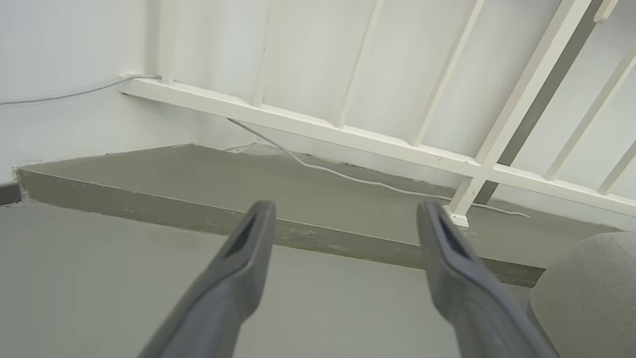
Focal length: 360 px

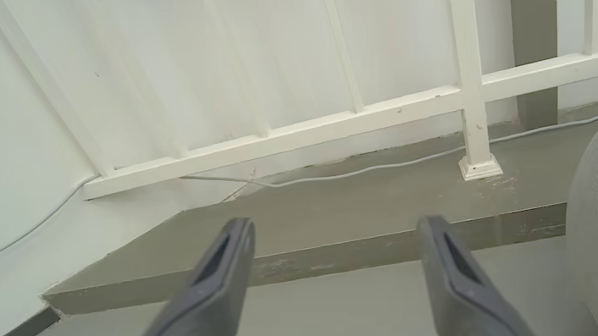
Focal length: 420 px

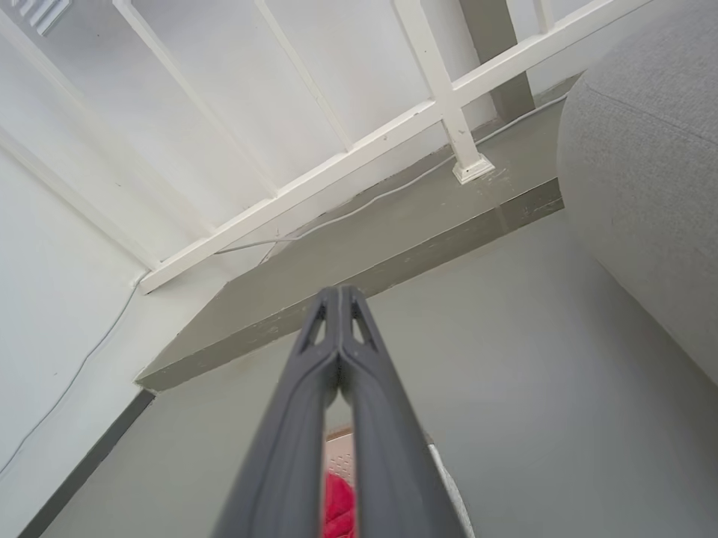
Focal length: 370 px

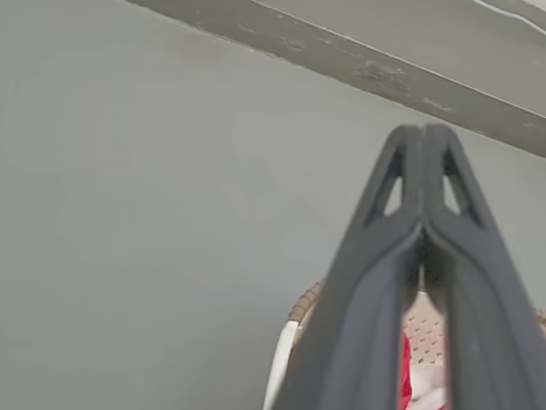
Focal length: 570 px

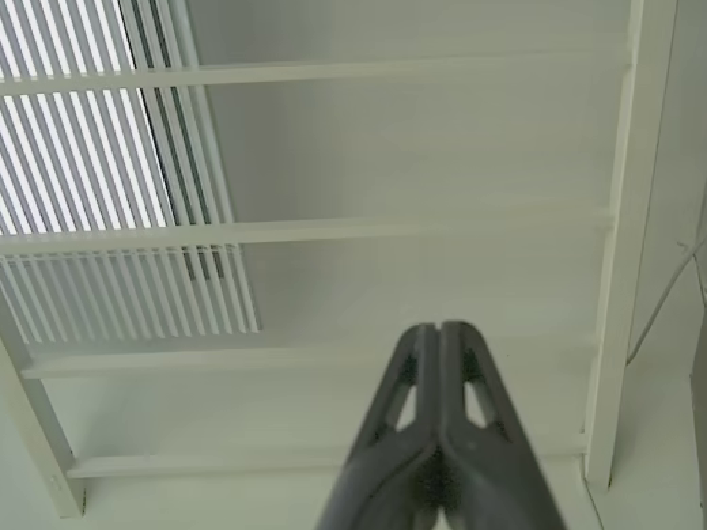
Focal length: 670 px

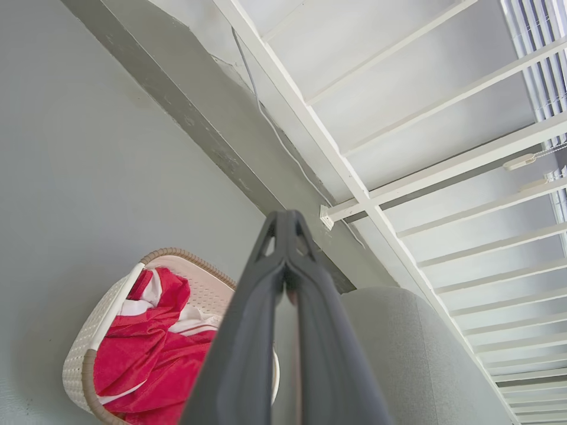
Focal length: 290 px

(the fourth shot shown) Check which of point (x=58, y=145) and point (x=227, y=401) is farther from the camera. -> Seen from the camera, of point (x=58, y=145) and point (x=227, y=401) the further one is point (x=58, y=145).
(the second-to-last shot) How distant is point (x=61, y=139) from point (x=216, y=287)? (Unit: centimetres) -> The distance of point (x=216, y=287) from point (x=61, y=139) is about 29 cm.
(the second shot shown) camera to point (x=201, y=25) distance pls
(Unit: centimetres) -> The photo places point (x=201, y=25) at a depth of 95 cm.
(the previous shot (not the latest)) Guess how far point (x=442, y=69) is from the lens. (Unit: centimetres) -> The distance between the lens and point (x=442, y=69) is 72 cm.
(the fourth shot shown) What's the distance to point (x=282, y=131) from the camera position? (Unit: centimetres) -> From the lens, point (x=282, y=131) is about 70 cm away.
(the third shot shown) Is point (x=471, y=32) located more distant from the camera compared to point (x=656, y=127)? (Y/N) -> Y
